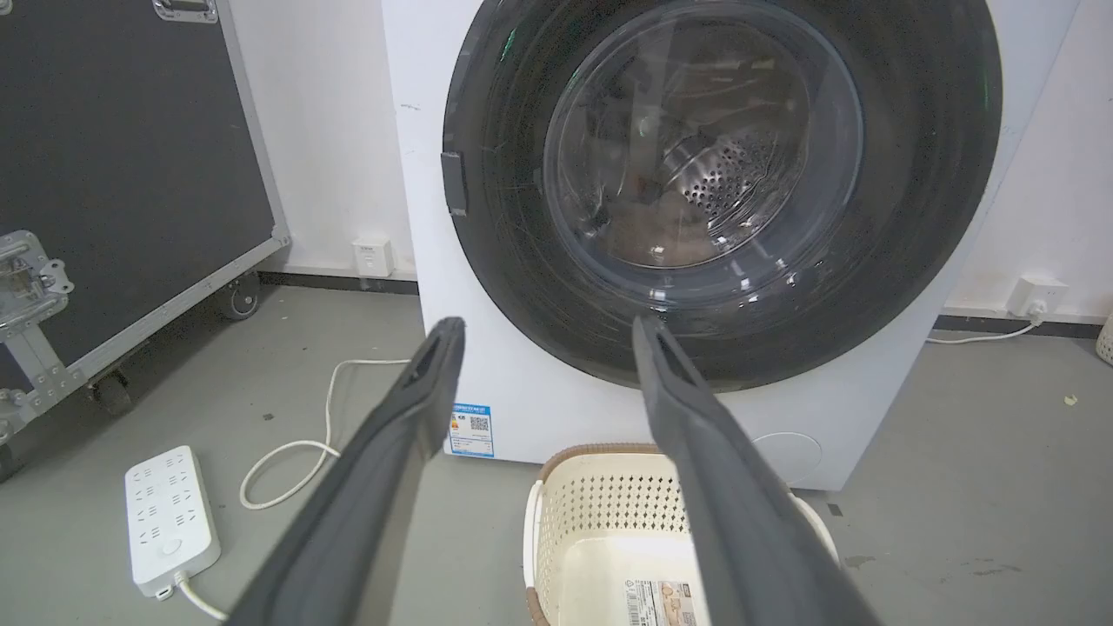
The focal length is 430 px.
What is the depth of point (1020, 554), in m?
0.562
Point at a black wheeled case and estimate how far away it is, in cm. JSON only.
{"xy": [130, 156], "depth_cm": 71.0}
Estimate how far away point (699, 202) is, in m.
0.476
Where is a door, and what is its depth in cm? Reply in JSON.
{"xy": [922, 201], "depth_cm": 37.1}
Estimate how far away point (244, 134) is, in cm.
97.7
